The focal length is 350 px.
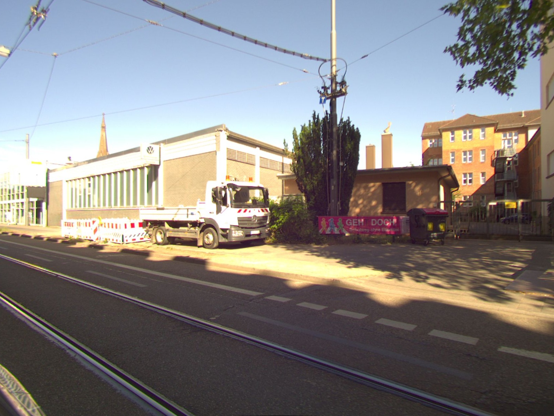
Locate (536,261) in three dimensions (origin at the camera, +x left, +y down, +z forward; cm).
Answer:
(-738, 149, 980)

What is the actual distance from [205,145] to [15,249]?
33.0 feet

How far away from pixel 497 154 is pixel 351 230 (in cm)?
7011

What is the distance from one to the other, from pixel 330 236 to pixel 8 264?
36.7ft

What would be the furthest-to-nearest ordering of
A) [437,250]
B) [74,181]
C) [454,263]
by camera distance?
1. [74,181]
2. [437,250]
3. [454,263]

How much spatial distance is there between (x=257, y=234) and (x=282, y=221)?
5.18 ft

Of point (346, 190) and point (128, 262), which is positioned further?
point (346, 190)

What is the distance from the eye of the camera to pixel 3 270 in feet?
31.2

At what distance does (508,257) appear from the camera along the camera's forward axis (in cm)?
1083

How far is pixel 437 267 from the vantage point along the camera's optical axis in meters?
9.04

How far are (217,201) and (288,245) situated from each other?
355 cm

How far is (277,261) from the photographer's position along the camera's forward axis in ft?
34.9

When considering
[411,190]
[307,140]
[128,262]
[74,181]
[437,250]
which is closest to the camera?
[128,262]

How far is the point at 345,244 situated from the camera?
46.1 ft

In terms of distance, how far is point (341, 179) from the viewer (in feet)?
49.3

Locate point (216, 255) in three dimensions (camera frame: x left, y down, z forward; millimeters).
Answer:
(2100, 1620, 12114)

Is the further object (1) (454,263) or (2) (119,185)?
(2) (119,185)

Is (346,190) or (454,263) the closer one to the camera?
(454,263)

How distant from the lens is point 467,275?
26.5ft

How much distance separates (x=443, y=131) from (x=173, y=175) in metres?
63.8

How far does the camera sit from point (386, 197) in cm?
1770

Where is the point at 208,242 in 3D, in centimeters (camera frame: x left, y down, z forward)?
(262, 127, 1335)

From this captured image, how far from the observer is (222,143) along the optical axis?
59.6ft
